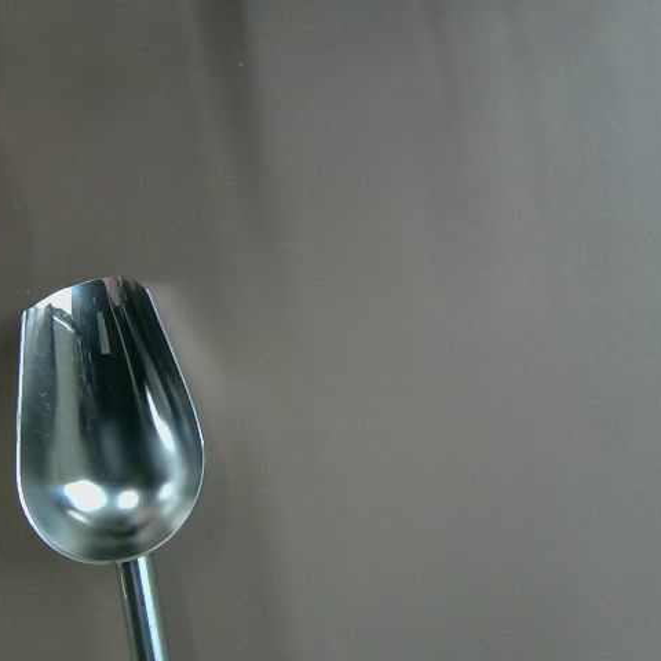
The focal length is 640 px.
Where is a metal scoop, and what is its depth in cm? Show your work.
Pixel: (110, 448)
Edges: (17, 469), (203, 469)
Size in the image = 203 - 17 = 186 px
Real size: about 9.5 cm
Depth = focal length * real size / size in the image = 640 * 9.5 / 186 = 32.7 cm
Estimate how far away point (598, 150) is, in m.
0.348
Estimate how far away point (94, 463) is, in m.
0.333
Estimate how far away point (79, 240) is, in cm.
35.4
